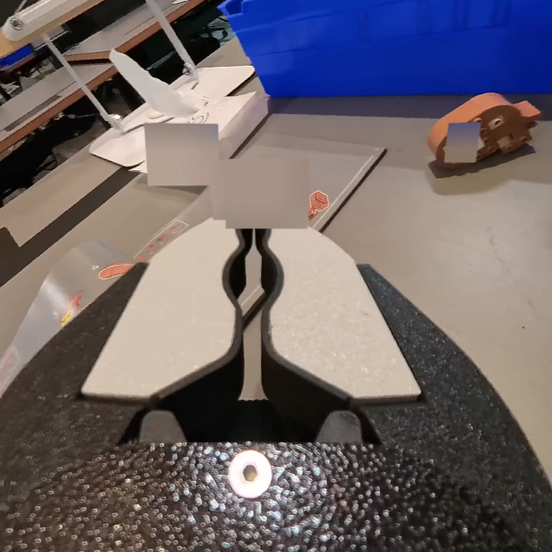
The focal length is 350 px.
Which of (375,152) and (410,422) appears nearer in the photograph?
(410,422)

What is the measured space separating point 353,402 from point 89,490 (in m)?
0.043

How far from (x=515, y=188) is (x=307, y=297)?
0.183 metres

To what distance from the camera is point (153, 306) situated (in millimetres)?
81

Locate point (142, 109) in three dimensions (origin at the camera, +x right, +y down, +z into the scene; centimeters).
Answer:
(-19.5, -24.6, 47.6)

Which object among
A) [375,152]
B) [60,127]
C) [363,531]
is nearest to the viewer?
[363,531]

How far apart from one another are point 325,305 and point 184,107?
14.89 inches

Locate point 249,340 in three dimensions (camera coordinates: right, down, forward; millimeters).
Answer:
(-15, 35, 200)

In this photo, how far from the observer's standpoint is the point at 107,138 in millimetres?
465

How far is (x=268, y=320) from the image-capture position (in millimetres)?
80

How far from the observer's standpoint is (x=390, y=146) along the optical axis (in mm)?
262

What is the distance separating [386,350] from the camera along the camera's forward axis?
7.5cm

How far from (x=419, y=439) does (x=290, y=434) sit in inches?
4.45

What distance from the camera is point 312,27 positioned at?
0.910 ft

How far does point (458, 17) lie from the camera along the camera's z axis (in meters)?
0.220

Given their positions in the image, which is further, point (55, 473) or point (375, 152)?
point (375, 152)

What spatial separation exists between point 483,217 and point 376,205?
60 mm

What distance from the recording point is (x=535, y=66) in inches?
8.92

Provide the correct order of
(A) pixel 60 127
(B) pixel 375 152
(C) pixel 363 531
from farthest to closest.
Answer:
1. (A) pixel 60 127
2. (B) pixel 375 152
3. (C) pixel 363 531

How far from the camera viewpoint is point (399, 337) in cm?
7.8

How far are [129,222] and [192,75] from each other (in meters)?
0.290

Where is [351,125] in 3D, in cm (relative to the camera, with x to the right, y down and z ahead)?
(6.5, -13.3, 29.4)
